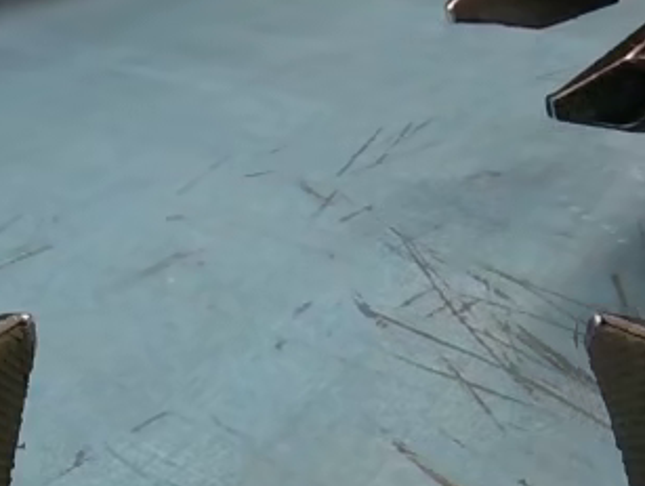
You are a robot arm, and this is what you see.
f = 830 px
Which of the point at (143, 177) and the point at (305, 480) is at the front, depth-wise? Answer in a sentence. The point at (305, 480) is the nearer one.
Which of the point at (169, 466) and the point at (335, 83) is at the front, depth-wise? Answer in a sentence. The point at (169, 466) is the nearer one.
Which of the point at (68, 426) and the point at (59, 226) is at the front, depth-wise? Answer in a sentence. The point at (68, 426) is the nearer one.
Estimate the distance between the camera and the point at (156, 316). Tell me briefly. Approximately 20.8 cm.
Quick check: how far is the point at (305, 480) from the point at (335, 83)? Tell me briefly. Around 22.2 cm.
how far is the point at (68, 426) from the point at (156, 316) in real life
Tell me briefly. Straight line: 4.3 cm.
